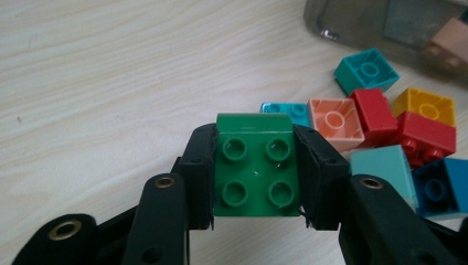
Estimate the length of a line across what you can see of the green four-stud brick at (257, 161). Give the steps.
Actual span: about 4.5 cm
Opposite edges: (257, 114), (257, 215)
Apparent span = 215 - 114 = 101 px
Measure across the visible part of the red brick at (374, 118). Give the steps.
Actual span: about 3.7 cm
Opposite edges: (369, 90), (380, 143)
Apparent span = sqrt((380 - 369)^2 + (143 - 90)^2) = 54 px
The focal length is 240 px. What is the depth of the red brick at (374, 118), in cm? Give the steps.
Depth = focal length * actual span / apparent span = 240 * 3.7 / 54 = 16.4 cm
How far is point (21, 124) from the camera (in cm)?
17.4
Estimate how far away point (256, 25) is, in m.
0.229
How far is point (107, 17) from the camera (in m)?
0.226
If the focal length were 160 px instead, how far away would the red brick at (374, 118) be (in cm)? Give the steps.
Depth = focal length * actual span / apparent span = 160 * 3.7 / 54 = 11.0 cm
